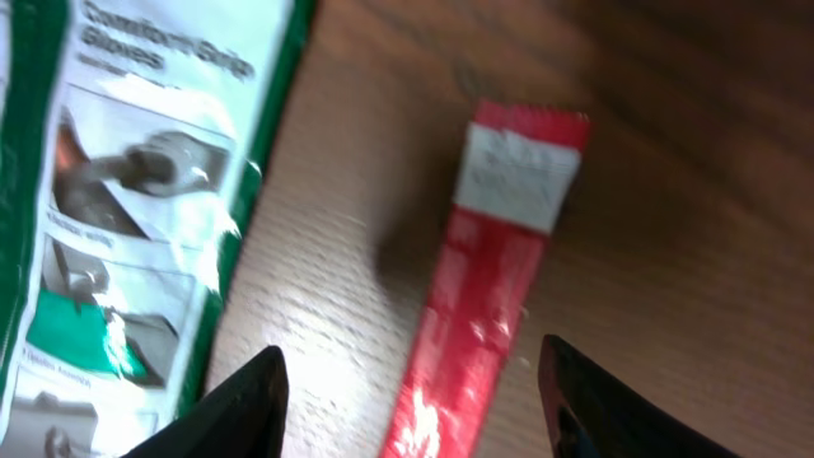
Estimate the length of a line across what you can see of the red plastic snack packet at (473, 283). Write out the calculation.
Actual span ≈ 2.8 cm
Edges: (435, 273), (525, 297)
Span in pixels = sqrt((525 - 435)^2 + (297 - 273)^2) = 93 px
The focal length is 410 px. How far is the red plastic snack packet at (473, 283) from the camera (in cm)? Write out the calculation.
Distance from the camera = focal length * actual span / span in pixels = 410 * 2.8 / 93 = 12.3 cm
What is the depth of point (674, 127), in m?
0.125
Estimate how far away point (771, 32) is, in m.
0.120
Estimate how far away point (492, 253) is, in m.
0.124
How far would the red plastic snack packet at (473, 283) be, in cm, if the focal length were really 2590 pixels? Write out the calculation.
Distance from the camera = focal length * actual span / span in pixels = 2590 * 2.8 / 93 = 78.0 cm
